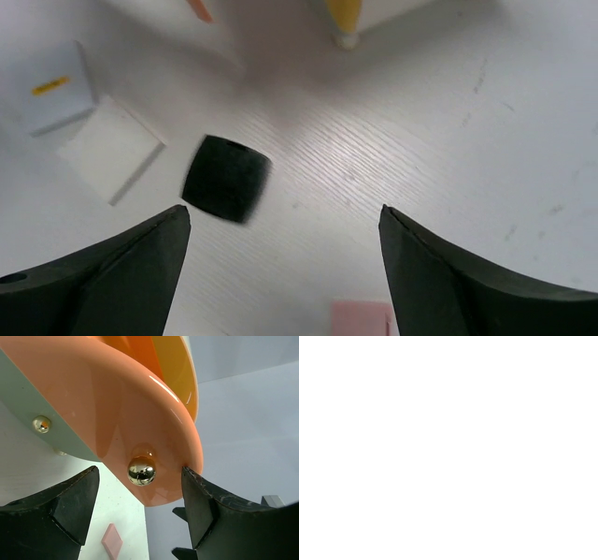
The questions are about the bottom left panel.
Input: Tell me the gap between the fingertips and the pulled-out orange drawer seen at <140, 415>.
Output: 52 millimeters
